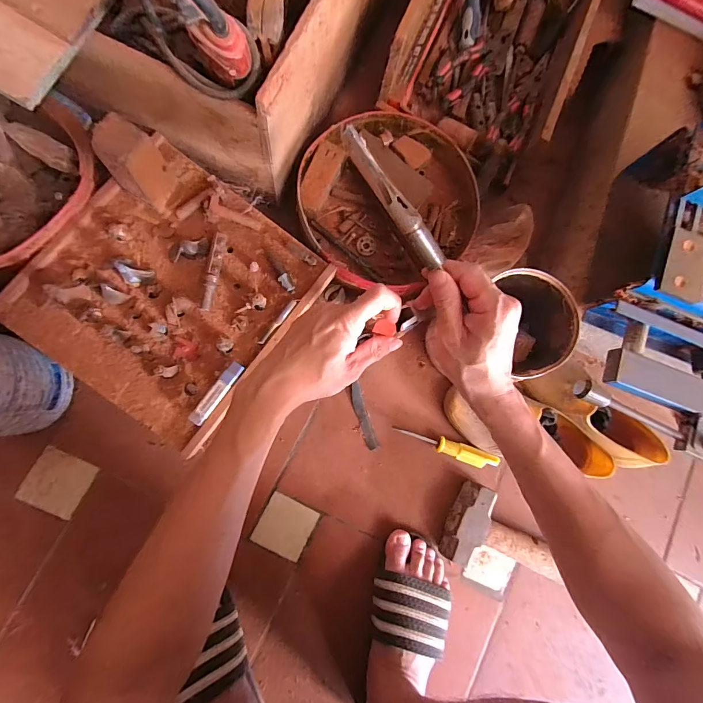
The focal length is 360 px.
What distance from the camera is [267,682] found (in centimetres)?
48.4

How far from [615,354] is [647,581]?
23.5cm

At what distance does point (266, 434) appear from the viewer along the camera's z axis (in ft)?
0.97

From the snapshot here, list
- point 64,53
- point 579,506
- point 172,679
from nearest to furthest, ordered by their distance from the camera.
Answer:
1. point 172,679
2. point 579,506
3. point 64,53

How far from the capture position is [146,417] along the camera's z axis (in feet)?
1.50

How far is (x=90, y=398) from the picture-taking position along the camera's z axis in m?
0.50

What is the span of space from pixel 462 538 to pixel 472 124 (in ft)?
2.06

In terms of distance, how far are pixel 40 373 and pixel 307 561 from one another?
420 millimetres

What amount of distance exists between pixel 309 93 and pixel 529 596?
76.5 centimetres

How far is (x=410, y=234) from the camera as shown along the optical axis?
30.4cm

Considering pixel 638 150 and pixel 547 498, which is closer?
pixel 547 498

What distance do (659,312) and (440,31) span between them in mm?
532

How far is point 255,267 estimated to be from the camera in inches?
19.35

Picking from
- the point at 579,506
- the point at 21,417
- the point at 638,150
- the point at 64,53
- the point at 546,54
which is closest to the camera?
the point at 579,506

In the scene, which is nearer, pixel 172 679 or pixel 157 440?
pixel 172 679

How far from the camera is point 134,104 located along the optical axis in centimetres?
45.4

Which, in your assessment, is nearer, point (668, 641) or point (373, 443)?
point (668, 641)

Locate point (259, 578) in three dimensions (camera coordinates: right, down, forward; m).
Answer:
(-0.127, 0.314, 0.498)

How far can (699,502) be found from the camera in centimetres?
59.6

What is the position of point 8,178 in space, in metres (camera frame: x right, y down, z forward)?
(-0.449, -0.227, 0.476)

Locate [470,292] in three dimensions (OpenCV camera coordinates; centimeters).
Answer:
(10.2, -5.1, 31.1)

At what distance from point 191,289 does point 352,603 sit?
0.49m

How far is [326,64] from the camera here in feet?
1.53
